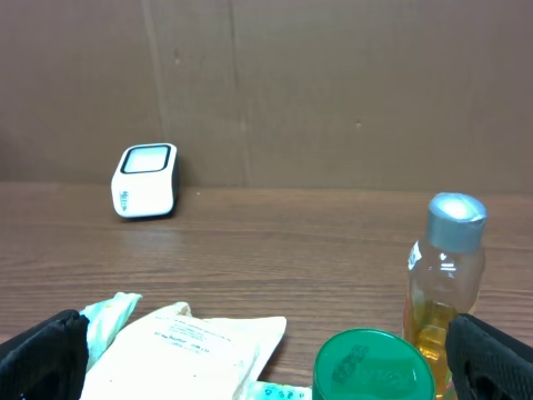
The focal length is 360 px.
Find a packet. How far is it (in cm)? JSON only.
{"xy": [178, 357], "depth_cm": 27.0}
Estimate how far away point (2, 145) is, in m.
0.73
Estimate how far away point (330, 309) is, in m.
0.36
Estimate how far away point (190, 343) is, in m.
0.28
